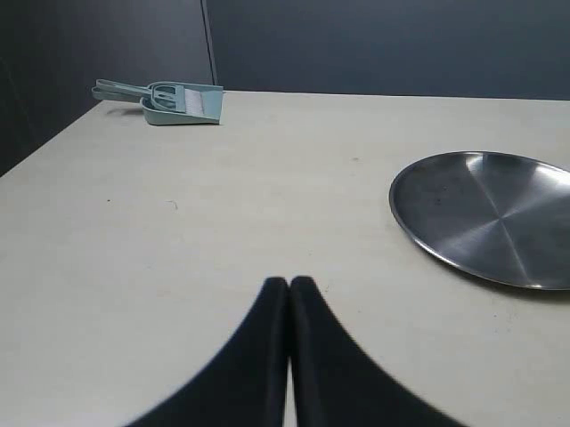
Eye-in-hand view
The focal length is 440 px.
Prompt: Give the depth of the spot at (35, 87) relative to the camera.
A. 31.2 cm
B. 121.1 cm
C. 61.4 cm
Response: B

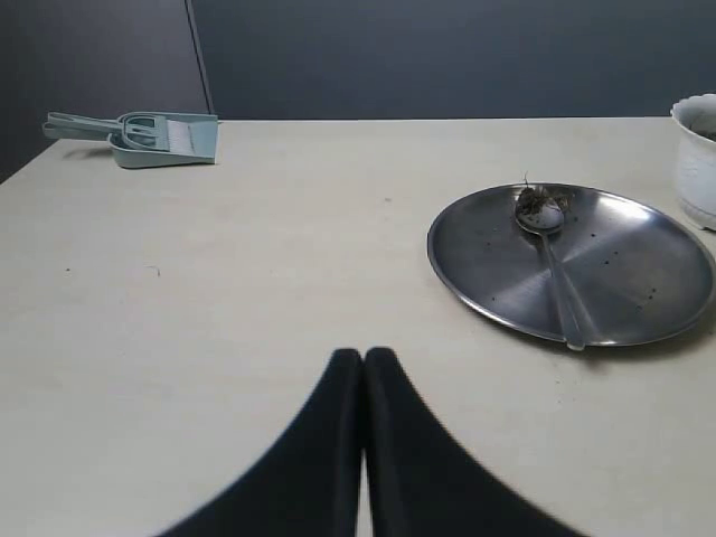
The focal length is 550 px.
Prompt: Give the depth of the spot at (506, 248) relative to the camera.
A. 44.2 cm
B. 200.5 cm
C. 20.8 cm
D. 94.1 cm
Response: A

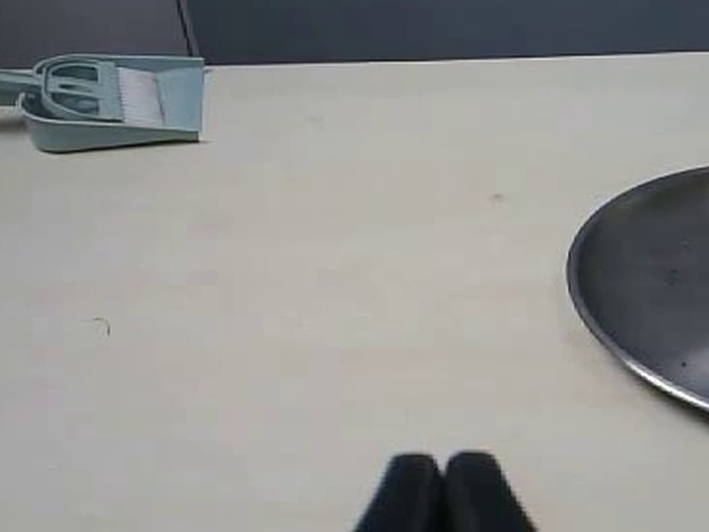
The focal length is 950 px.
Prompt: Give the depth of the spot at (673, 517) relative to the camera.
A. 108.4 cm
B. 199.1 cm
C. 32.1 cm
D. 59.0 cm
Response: C

